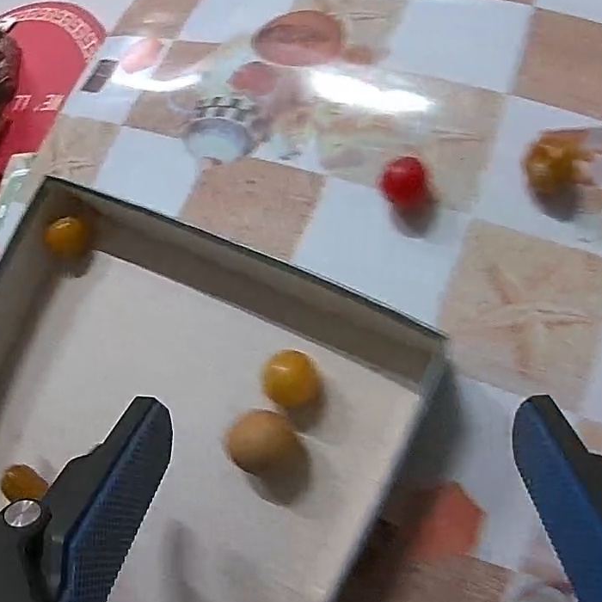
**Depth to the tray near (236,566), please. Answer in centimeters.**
approximately 18.7 centimeters

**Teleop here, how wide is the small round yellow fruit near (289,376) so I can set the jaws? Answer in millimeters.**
approximately 21 millimeters

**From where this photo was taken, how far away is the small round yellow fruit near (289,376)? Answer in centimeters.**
approximately 19.0 centimeters

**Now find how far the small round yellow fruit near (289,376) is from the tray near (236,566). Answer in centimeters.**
approximately 8.4 centimeters

